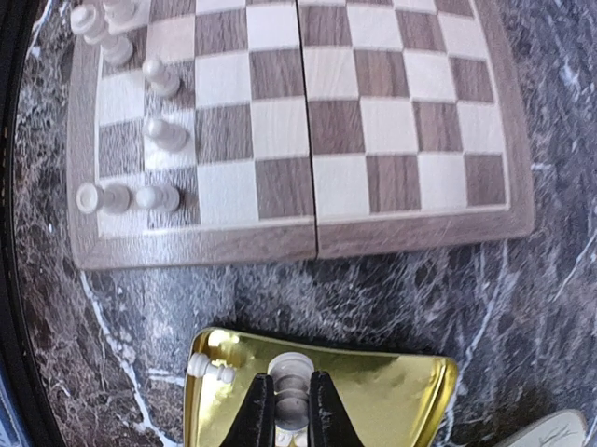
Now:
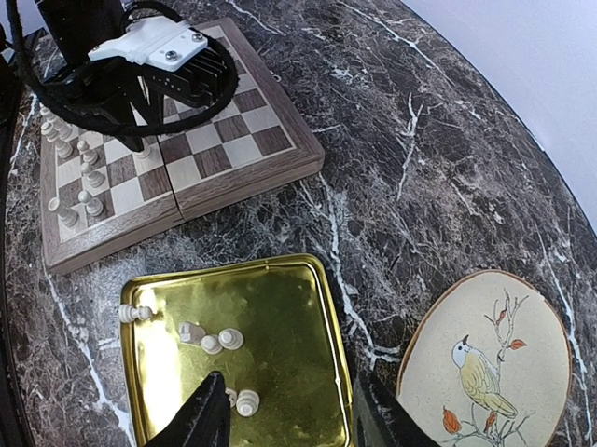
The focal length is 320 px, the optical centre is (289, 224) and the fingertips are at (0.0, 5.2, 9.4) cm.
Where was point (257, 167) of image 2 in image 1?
[455, 223]
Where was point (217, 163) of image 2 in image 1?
[402, 192]
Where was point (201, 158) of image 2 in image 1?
[377, 170]
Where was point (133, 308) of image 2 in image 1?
[211, 365]
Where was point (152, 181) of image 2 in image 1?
[281, 182]
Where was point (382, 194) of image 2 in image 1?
[546, 288]
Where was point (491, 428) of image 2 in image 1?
out of view
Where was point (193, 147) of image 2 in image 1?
[369, 139]
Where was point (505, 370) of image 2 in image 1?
out of view
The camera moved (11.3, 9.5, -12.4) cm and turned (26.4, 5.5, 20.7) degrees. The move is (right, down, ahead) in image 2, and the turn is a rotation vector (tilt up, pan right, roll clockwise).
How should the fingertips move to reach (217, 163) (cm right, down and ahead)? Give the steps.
In image 1: (402, 192)
Lens distortion: small
With the camera's turn undone = (402, 192) rotated by (-26.4, -5.5, -20.7) degrees = (380, 306)
Parallax in x = 380 - 217 = 163 px
Pixels from centre = 380 - 289 = 91 px
Depth = (focal length * move right - pixels from centre * move ahead) / parallax = (320 * 11.3 - 91 * (-12.4)) / 163 = (3616 - (-1128.4)) / 163 = 4744.4 / 163 = 29.1 cm
Right of the camera ≈ -6.8 cm
Down from the camera ≈ -5.7 cm
Offset = (right, down, depth) - fingertips = (-6.8, -5.7, 29.1) - (0.0, 5.2, 9.4) = (-6.8, -10.9, 19.7) cm
Is that point where the fingertips would close? no
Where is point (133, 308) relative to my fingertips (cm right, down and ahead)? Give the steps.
In image 1: (211, 365)
Lens distortion: significant, but it mostly cancels in the depth
With the camera's turn undone = (211, 365) rotated by (-26.4, -5.5, -20.7) degrees = (252, 654)
Parallax in y = 654 - 308 = 346 px
Pixels from centre = 654 - 224 = 430 px
Depth = (focal length * move down - pixels from centre * move ahead) / parallax = (320 * 9.5 - 430 * (-12.4)) / 346 = (3040 - (-5332)) / 346 = 8372 / 346 = 24.2 cm
Right of the camera ≈ -13.2 cm
Down from the camera ≈ 7.1 cm
Offset = (right, down, depth) - fingertips = (-13.2, 7.1, 24.2) - (0.0, 5.2, 9.4) = (-13.2, 1.9, 14.8) cm
Is that point where the fingertips would close? no
